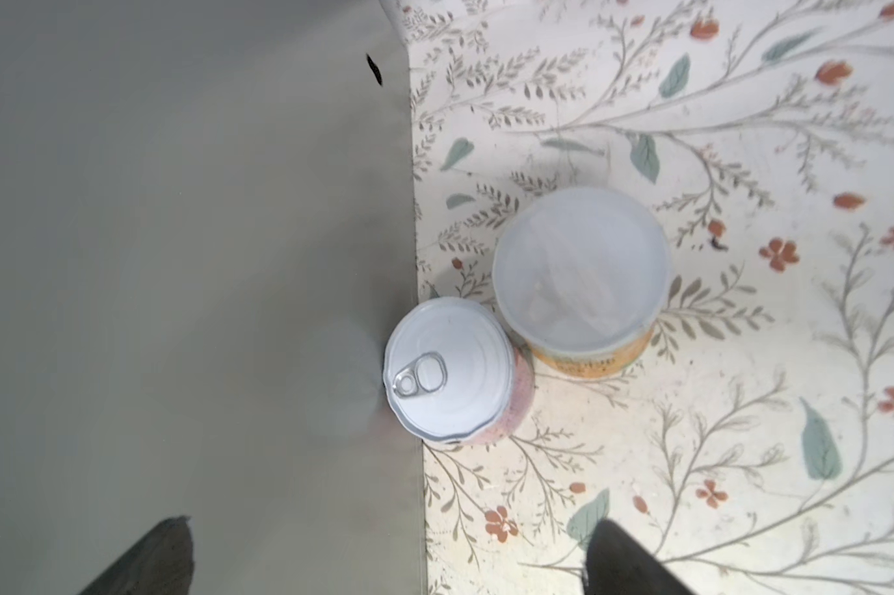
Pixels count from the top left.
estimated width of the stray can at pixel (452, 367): 7.5 cm
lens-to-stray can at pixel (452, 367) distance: 23.7 cm
